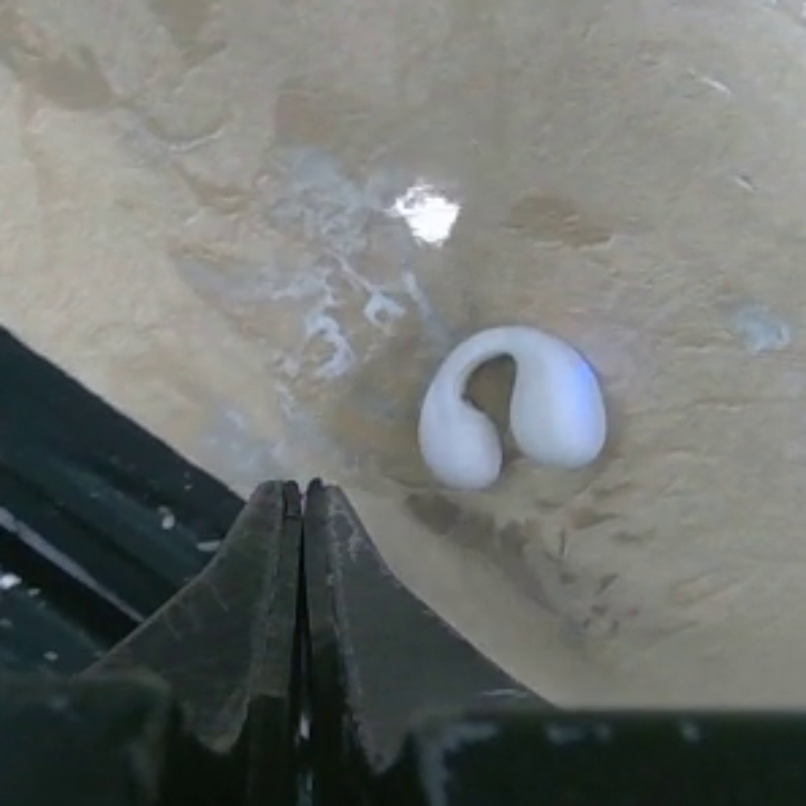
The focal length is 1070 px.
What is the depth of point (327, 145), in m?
0.159
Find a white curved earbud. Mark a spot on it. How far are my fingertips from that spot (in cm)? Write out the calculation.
Where the fingertips would meet: at (304, 506), depth ≈ 14.9 cm
White curved earbud: at (554, 400), depth ≈ 15.7 cm
Ahead = object depth - fingertip depth = 15.7 - 14.9 = 0.8 cm
Right of the fingertips ≈ 3.7 cm
Down from the fingertips ≈ -1.5 cm
Distance = sqrt(ahead^2 + right^2 + down^2) = sqrt(0.8^2 + 3.7^2 + (-1.5)^2) = 4.1 cm
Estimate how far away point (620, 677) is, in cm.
17.3
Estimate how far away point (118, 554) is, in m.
0.192
